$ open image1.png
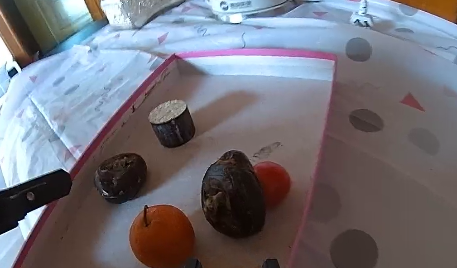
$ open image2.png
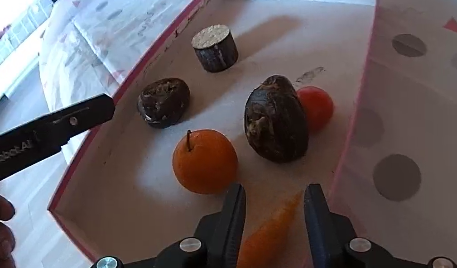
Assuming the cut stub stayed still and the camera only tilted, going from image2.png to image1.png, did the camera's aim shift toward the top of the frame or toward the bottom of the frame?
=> Toward the top of the frame
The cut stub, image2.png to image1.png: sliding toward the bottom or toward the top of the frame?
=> Toward the bottom
